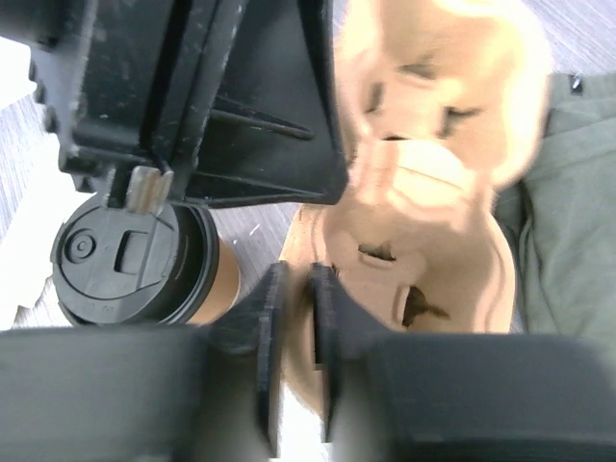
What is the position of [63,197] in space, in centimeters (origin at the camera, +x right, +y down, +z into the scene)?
(-20.8, -2.8, 31.5)

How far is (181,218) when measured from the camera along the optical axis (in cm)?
18.4

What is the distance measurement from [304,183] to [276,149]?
20 millimetres

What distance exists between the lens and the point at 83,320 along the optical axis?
0.182 m

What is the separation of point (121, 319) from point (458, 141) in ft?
0.616

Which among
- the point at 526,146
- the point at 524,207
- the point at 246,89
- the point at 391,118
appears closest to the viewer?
the point at 246,89

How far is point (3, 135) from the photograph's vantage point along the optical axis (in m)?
0.350

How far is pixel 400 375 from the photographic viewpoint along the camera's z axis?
3.3 cm

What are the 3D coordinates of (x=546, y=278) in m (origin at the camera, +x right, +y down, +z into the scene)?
(0.141, 0.029, 0.223)

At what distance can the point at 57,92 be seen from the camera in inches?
2.73

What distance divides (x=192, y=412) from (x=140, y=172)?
39 mm

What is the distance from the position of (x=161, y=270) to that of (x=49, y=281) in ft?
0.610

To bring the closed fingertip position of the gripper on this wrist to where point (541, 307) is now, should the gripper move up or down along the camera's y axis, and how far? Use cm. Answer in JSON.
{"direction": "down", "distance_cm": 2.8}

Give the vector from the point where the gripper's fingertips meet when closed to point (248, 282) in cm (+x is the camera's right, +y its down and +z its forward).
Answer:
(-4.2, 2.0, 12.7)

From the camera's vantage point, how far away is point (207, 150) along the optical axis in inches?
3.89

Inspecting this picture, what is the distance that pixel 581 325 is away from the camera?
0.696ft

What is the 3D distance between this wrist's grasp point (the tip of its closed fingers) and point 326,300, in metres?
0.044

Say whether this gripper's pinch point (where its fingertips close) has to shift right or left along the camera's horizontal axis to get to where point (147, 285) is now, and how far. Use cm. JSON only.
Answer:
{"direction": "left", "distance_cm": 7.2}

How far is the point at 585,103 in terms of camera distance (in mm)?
231

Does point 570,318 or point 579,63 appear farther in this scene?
point 579,63

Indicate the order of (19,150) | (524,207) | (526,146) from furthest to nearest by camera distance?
(19,150) > (524,207) > (526,146)

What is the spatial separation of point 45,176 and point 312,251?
29.8 centimetres

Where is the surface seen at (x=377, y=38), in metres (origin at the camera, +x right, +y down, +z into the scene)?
(0.031, -0.088, 0.172)

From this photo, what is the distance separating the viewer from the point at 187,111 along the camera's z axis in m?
0.076

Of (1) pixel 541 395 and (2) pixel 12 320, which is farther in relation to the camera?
(2) pixel 12 320

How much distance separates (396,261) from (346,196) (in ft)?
0.154
